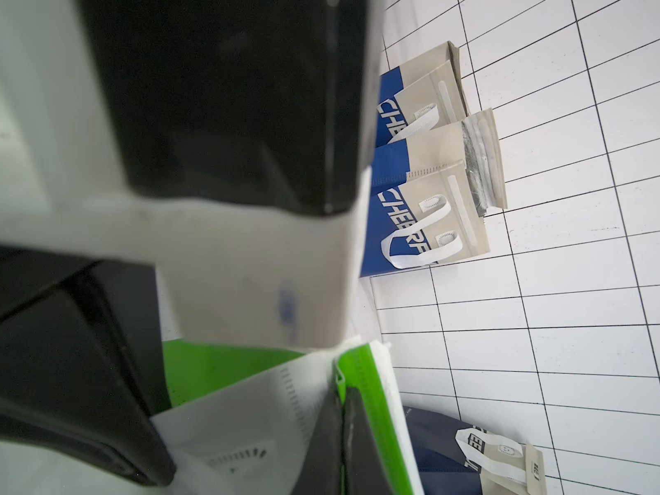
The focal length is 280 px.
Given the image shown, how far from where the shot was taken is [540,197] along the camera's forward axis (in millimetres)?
498

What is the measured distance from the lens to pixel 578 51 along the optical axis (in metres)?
0.459

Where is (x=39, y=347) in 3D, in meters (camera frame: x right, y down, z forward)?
(-0.067, 0.022, 0.067)

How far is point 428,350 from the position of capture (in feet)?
2.061

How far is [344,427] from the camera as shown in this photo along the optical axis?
3.03 inches

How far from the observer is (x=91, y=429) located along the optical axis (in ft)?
0.261

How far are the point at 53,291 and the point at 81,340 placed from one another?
0.044 ft

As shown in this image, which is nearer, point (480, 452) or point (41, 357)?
point (41, 357)

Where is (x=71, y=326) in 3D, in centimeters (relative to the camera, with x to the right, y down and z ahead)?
(-6.3, 1.8, 7.1)

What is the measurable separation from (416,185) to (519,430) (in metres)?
0.524

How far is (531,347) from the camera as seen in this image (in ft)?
1.695

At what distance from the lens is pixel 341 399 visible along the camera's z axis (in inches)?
3.47

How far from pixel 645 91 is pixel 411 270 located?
1.556 feet

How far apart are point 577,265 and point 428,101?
0.380 m

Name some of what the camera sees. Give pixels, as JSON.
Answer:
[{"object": "bag", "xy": [364, 376]}]

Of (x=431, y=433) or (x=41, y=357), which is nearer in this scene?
(x=41, y=357)

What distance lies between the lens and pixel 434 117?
43.2cm

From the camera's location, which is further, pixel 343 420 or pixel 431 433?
pixel 431 433
